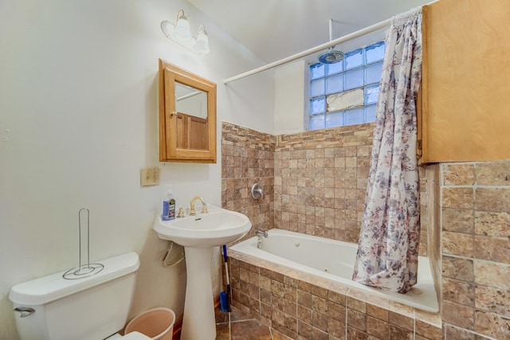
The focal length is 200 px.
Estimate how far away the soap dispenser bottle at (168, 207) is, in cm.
131.9
